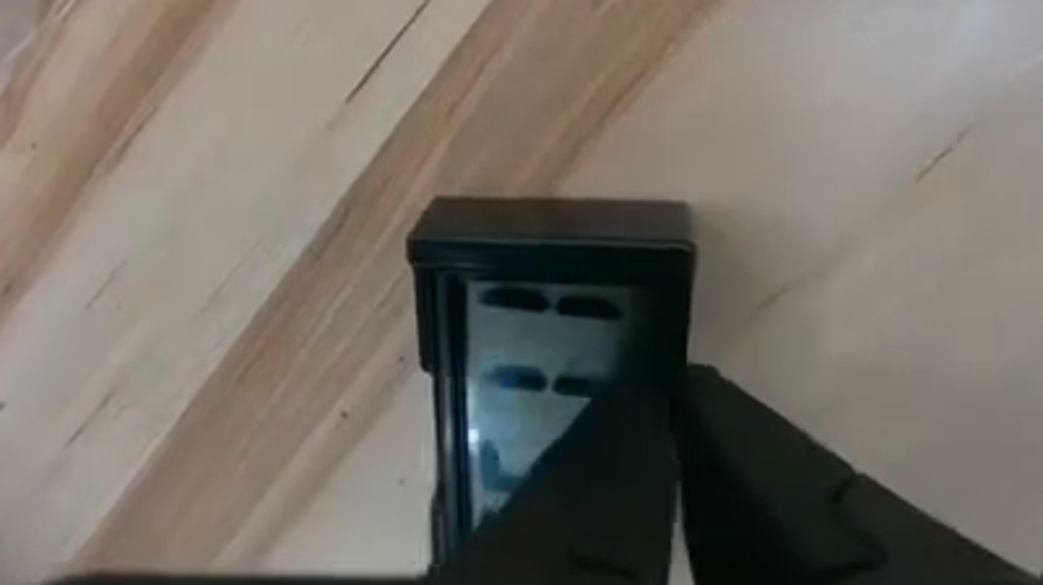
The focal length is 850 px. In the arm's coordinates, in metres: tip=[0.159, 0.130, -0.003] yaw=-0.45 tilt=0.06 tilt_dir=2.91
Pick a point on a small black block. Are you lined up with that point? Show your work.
Small black block: pixel (544, 331)
Where the gripper would land: (666, 364)
Error right in the image ≈ -0.015 m
Error up in the image ≈ 0.013 m
Image right, in the arm's axes = (cos(yaw), sin(yaw)) = (cos(-0.45), sin(-0.45)) = (0.900, -0.435)
Image up, in the arm's axes = (-sin(yaw), cos(yaw)) = (0.435, 0.900)
Move = error right × image right + error up × image up = -0.015 × (0.900, -0.435) + 0.013 × (0.435, 0.900) = (-0.008, 0.018) m
Goal = tip + move = (0.159, 0.130) + (-0.008, 0.018) = (0.151, 0.148) m
Distance to move = √((-0.008)² + 0.018²) = 0.01970 m
Lined up (within 0.02 m)? 0.01970 < 0.02, so yes
